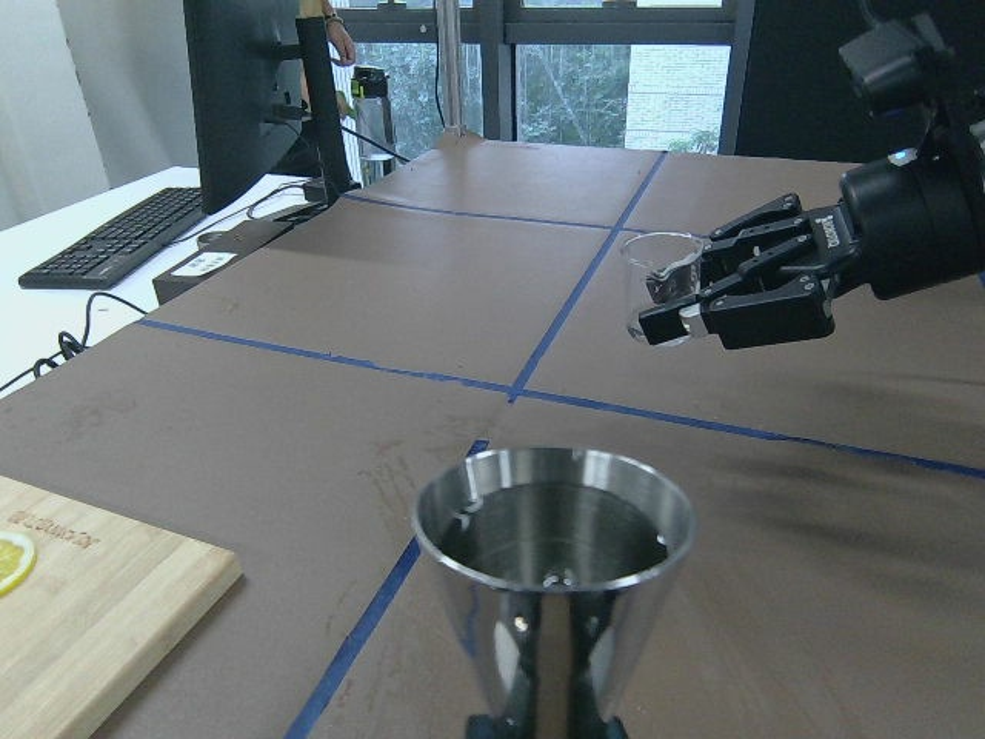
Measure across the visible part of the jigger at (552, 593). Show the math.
Physical size ~ 5.4 cm
Endpoints: (440, 593), (665, 593)
Size in the image = 665 - 440 = 225 px
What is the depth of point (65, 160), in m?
2.122
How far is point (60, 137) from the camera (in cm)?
208.5
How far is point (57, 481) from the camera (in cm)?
49.5
